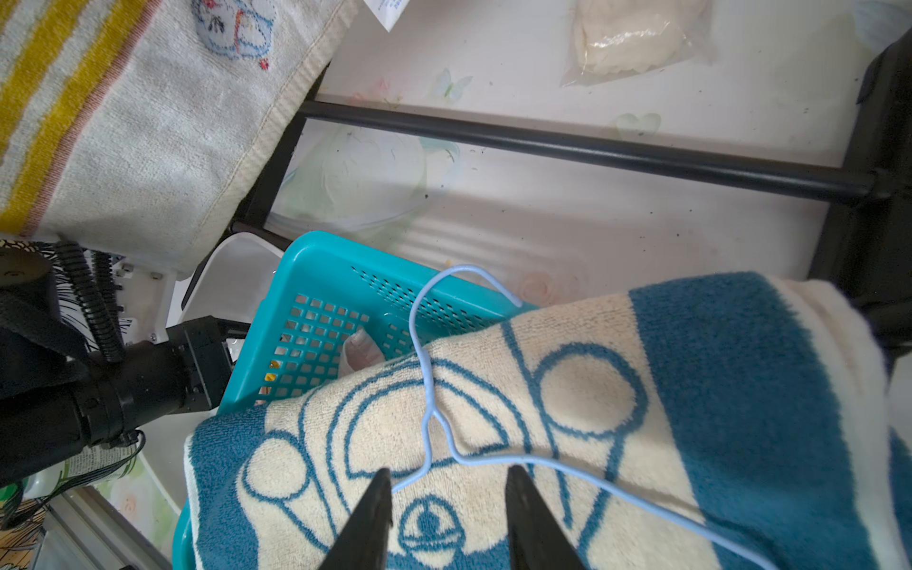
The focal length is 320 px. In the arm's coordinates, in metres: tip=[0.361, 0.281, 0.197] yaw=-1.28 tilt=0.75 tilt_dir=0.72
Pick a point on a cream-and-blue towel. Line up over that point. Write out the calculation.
Cream-and-blue towel: at (592, 385)
Spot straight below the gripper: (503, 433)
Offset right in the picture ~ 0.044 m
Offset up in the picture ~ 0.024 m
Picture right, in the arm's axes = (cos(yaw), sin(yaw)) = (cos(-1.28), sin(-1.28)) = (0.287, -0.958)
Picture up, in the arm's axes = (-sin(yaw), cos(yaw)) = (0.958, 0.287)
Move = offset right * picture right + offset up * picture up = 0.044 * (0.287, -0.958) + 0.024 * (0.958, 0.287) = (0.036, -0.035) m
New position = tip + move = (0.361, 0.281) + (0.036, -0.035) = (0.397, 0.246) m
Length of the move = sqrt(0.036**2 + (-0.035)**2) = 0.050 m
Lined up already (within 0.02 m)? 0.050 >= 0.02, so no
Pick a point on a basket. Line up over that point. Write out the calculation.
Basket: at (316, 256)
Spot straight below the gripper: (503, 433)
Offset right in the picture ~ -0.144 m
Offset up in the picture ~ 0.110 m
Picture right, in the arm's axes = (cos(yaw), sin(yaw)) = (cos(-1.28), sin(-1.28)) = (0.287, -0.958)
Picture up, in the arm's axes = (-sin(yaw), cos(yaw)) = (0.958, 0.287)
Move = offset right * picture right + offset up * picture up = -0.144 * (0.287, -0.958) + 0.110 * (0.958, 0.287) = (0.064, 0.170) m
New position = tip + move = (0.361, 0.281) + (0.064, 0.170) = (0.425, 0.451) m
Length of the move = sqrt(0.064**2 + 0.170**2) = 0.182 m
Lined up already (within 0.02 m)? 0.182 >= 0.02, so no
